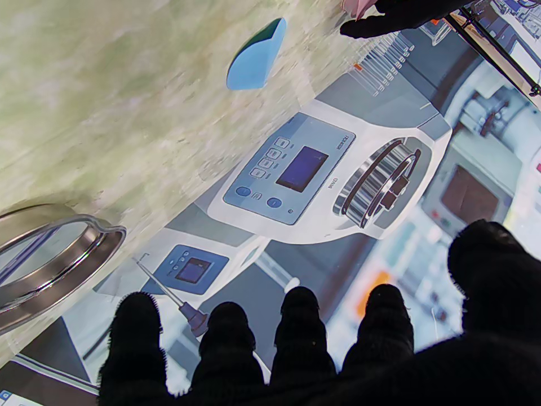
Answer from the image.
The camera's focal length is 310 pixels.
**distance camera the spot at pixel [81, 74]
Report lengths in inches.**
5.9 in.

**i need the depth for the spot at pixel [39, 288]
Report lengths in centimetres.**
29.2 cm.

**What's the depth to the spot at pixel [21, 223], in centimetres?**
18.6 cm.

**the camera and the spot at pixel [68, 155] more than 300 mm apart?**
No.

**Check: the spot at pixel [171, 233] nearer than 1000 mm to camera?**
Yes.

